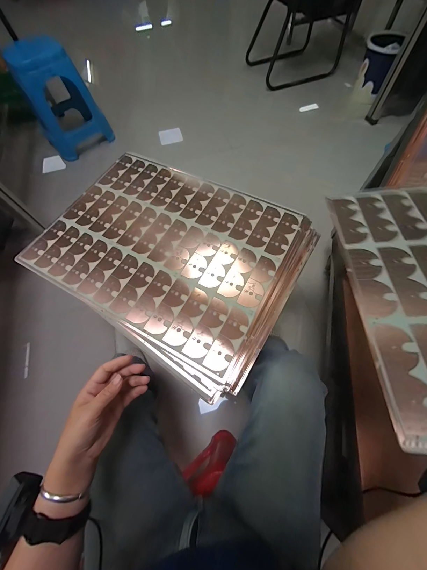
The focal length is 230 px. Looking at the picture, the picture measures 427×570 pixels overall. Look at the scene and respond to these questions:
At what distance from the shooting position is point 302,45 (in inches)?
68.28

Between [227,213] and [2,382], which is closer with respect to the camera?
[227,213]

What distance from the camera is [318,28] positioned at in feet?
5.376

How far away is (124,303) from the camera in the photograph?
0.447 meters

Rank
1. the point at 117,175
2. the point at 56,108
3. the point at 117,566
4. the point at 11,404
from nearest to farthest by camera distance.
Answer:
1. the point at 117,566
2. the point at 117,175
3. the point at 11,404
4. the point at 56,108

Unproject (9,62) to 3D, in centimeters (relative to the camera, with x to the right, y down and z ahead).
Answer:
(-92.7, -101.3, 104.0)

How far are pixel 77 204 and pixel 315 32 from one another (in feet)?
7.352

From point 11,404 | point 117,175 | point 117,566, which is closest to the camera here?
point 117,566

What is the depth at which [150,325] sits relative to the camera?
0.428m

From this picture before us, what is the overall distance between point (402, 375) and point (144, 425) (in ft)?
1.407

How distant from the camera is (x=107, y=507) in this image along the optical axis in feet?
1.223

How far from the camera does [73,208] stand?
1.819ft

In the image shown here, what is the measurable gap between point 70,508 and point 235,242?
48.0 centimetres

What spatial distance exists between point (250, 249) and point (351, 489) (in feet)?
1.764

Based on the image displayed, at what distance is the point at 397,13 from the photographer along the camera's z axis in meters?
1.579

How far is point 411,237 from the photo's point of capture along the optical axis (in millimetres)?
352

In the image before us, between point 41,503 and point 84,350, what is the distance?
33.81 inches

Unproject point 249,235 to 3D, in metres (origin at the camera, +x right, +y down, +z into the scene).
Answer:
(0.079, -0.108, 0.498)

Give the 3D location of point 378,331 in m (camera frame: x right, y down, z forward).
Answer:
(0.208, 0.058, 0.287)

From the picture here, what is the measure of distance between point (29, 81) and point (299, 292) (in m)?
1.640

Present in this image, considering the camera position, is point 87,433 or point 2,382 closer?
point 87,433

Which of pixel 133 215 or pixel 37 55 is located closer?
pixel 133 215

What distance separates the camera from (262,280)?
45.4cm
